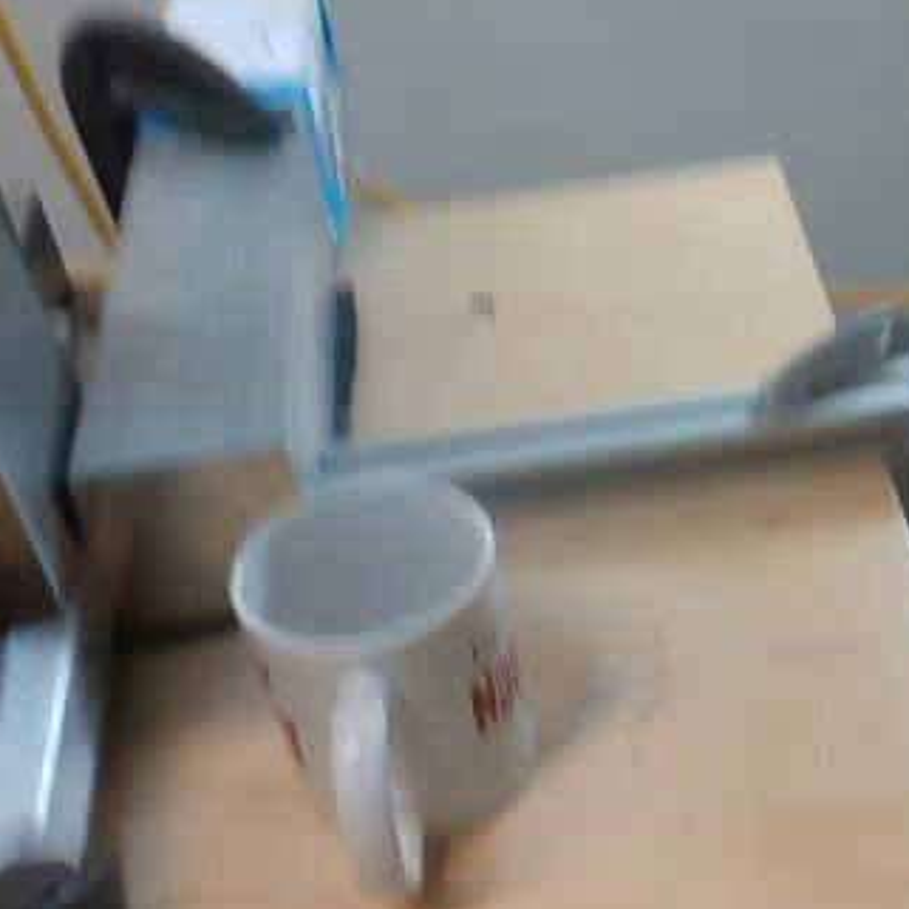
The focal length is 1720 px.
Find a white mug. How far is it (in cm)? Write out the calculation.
Pixel: (363, 590)
Opposite edges: (330, 488), (467, 823)
Span in pixels = √((467 − 330)² + (823 − 488)²) = 362 px
Actual span ≈ 11.6 cm
Distance = focal length × actual span ÷ span in pixels = 1720 × 11.6 ÷ 362 = 55.1 cm
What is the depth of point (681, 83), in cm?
140.5
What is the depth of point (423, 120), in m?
1.41
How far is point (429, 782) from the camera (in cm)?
53.8
